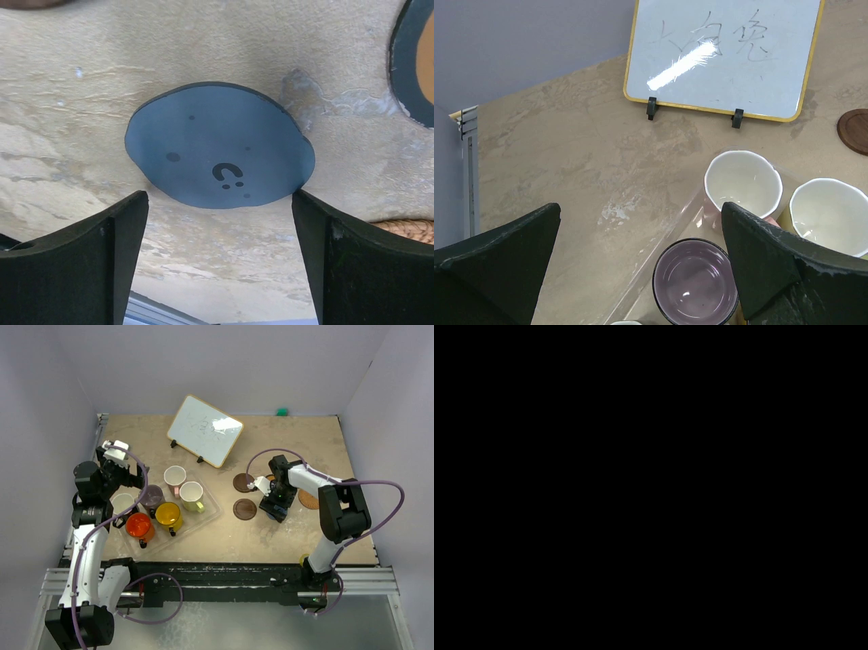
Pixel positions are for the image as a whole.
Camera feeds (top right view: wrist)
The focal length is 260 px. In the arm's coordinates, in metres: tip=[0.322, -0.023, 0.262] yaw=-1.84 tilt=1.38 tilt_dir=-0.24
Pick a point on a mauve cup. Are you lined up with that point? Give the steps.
Mauve cup: at (696, 281)
Going straight down, the gripper lands at: (667, 264)
Gap right in the picture ≈ 0.029 m
Gap up in the picture ≈ -0.016 m
Picture right, in the arm's axes = (cos(yaw), sin(yaw)) = (cos(-1.84), sin(-1.84)) = (-0.266, -0.964)
Picture up, in the arm's axes = (-sin(yaw), cos(yaw)) = (0.964, -0.266)
Move = gap right × picture right + gap up × picture up = 0.029 × (-0.266, -0.964) + (-0.016) × (0.964, -0.266) = (-0.023, -0.024) m
Goal = tip + move = (0.322, -0.023) + (-0.023, -0.024) = (0.299, -0.047) m
Distance to move = √((-0.023)² + (-0.024)²) = 0.033 m
Lined up (within 0.02 m)? 0.033 ≥ 0.02, so no
